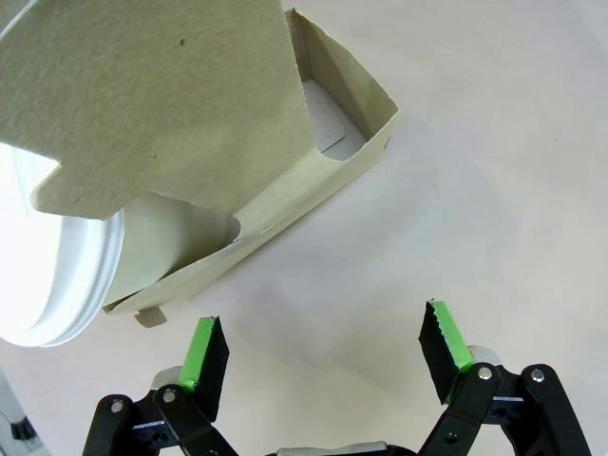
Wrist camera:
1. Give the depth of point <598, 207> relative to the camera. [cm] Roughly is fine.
~21 centimetres
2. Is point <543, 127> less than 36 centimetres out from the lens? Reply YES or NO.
YES
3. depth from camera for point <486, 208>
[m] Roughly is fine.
~0.23 metres
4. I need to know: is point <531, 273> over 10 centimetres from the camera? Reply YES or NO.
YES
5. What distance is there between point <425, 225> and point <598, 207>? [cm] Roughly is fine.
~16 centimetres
